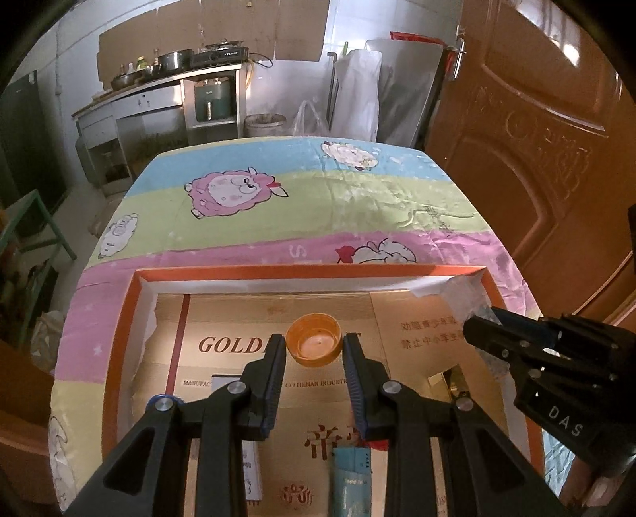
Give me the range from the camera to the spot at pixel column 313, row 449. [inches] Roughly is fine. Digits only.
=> 5
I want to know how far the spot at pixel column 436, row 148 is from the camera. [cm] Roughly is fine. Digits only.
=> 77
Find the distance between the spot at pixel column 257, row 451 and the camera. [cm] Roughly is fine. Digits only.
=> 11
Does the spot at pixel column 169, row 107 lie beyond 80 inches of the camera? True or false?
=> false
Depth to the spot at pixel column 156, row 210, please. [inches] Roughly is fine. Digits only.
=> 9
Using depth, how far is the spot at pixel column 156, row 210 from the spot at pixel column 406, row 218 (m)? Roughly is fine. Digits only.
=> 0.30
